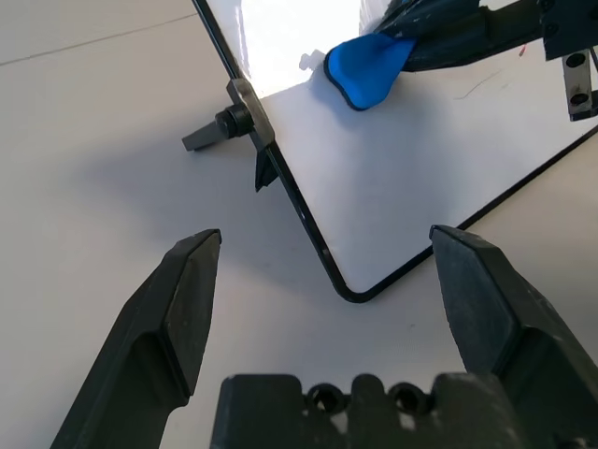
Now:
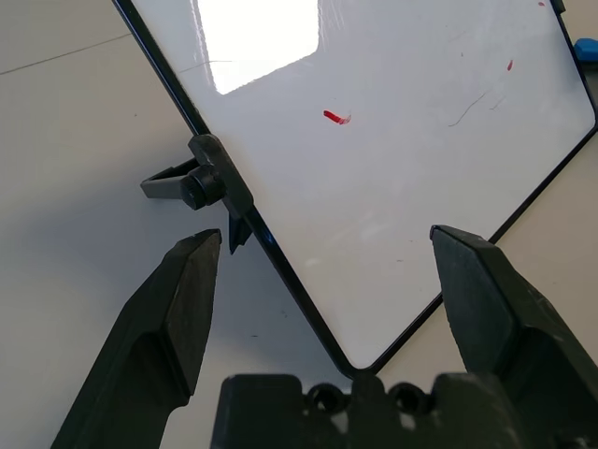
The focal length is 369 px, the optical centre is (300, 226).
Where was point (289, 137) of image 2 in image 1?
[309, 90]
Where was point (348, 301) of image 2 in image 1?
[349, 236]
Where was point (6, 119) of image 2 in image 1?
[68, 81]
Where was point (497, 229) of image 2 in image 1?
[495, 199]
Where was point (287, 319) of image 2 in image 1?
[296, 257]
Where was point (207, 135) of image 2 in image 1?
[242, 79]
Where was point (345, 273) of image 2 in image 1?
[348, 212]
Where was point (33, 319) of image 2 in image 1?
[83, 238]
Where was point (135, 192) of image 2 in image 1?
[174, 147]
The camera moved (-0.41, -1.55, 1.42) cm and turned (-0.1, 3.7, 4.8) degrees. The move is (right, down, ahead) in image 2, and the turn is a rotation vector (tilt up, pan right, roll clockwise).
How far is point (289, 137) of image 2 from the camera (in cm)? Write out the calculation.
Match in image 1: (309, 90)
Lens distortion: small
Without the rotation = (309, 90) rotated by (0.1, -3.7, -4.8) degrees = (274, 90)
Parallax in y = 90 - 137 = -47 px
Pixels from centre = 90 - 226 = -136 px
Depth = (focal length * move down - pixels from centre * move ahead) / parallax = (369 * (-1.55) - (-136) * 1.42) / (-47) = (-571.95 - (-193.12)) / (-47) = -378.83 / (-47) = 8.1 cm
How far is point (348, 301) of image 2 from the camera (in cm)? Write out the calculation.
Match in image 1: (349, 236)
Lens distortion: small
Without the rotation = (349, 236) rotated by (0.1, -3.7, -4.8) degrees = (326, 232)
Parallax in y = 232 - 301 = -69 px
Pixels from centre = 232 - 226 = 6 px
Depth = (focal length * move down - pixels from centre * move ahead) / parallax = (369 * (-1.55) - 6 * 1.42) / (-69) = (-571.95 - 8.52) / (-69) = -580.47 / (-69) = 8.4 cm
